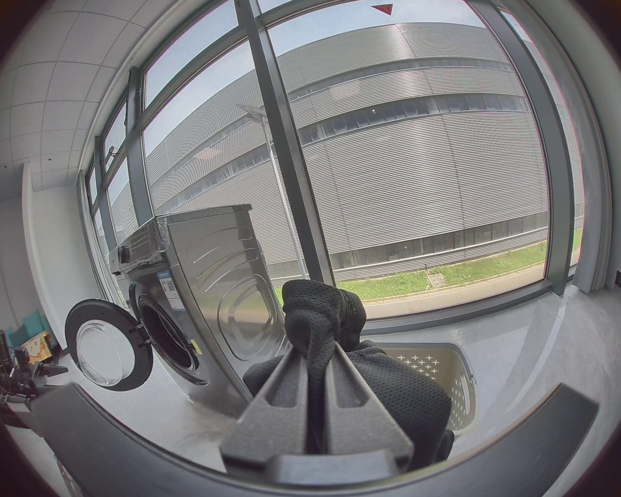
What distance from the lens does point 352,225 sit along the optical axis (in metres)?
0.86

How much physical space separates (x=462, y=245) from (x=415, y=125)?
624mm

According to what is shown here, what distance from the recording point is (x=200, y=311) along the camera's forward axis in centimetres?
39.6

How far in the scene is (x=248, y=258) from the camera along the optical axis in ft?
2.05

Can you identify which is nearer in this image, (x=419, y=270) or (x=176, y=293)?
(x=176, y=293)

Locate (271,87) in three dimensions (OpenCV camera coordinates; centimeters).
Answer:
(-17.8, -73.4, 61.8)

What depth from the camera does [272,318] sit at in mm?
689

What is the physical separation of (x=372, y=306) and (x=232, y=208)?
872 mm

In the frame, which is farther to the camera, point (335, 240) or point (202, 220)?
point (335, 240)

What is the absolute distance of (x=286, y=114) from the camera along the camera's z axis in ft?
2.32

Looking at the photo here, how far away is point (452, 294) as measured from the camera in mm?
804

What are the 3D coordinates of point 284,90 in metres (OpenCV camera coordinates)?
(-0.137, -0.822, 0.721)

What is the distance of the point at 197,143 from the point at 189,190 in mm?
332

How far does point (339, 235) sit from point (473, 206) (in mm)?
697

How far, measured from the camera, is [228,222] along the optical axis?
1.831ft

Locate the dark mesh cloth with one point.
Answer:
(321, 319)

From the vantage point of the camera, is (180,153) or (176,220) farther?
(180,153)

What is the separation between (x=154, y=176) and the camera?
1182 mm
